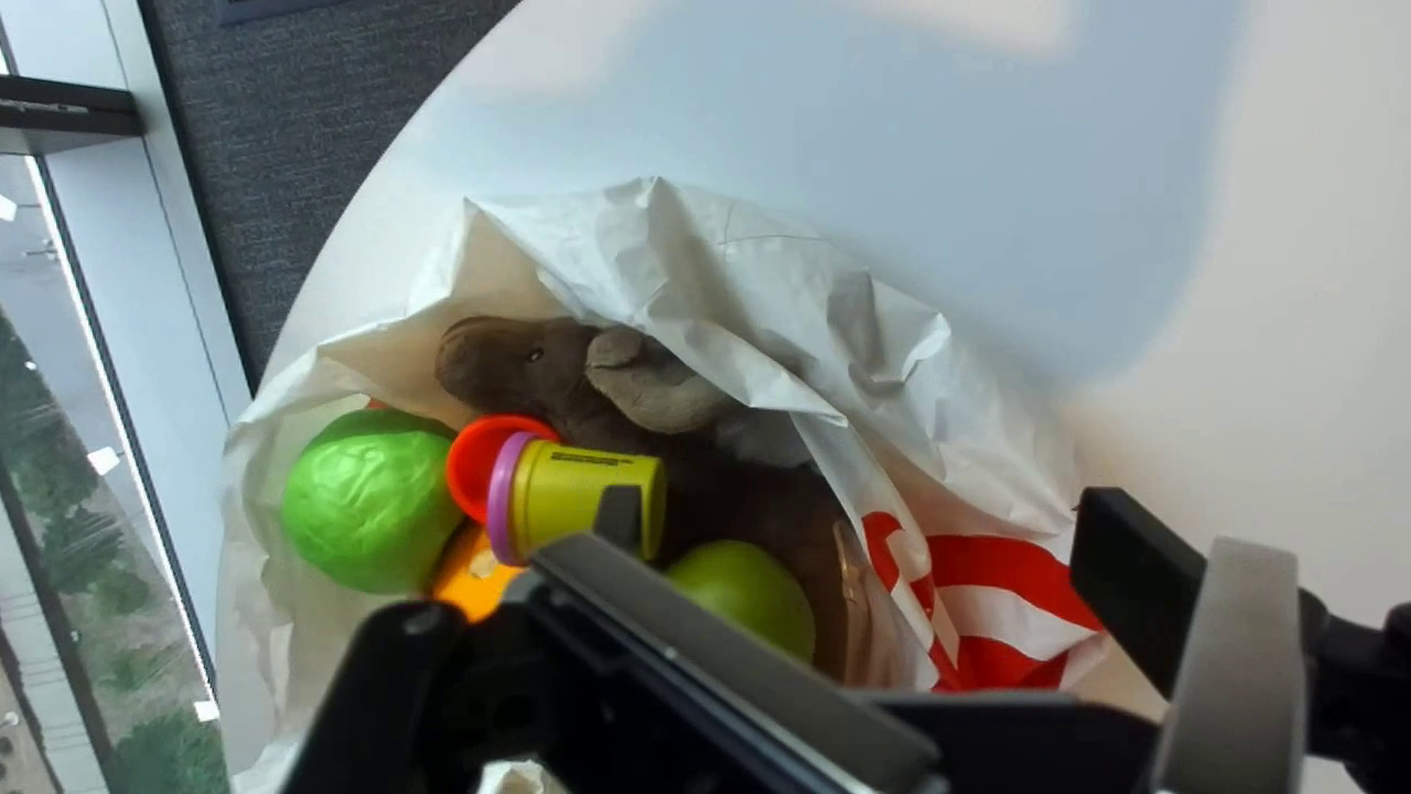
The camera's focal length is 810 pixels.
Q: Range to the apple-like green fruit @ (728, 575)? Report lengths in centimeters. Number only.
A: 29.6
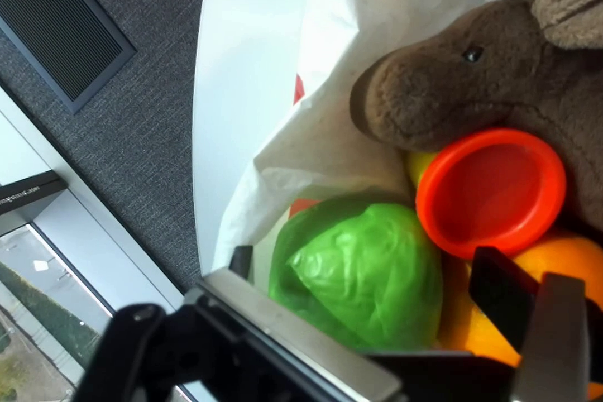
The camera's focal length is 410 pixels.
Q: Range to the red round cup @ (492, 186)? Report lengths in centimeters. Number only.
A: 15.0
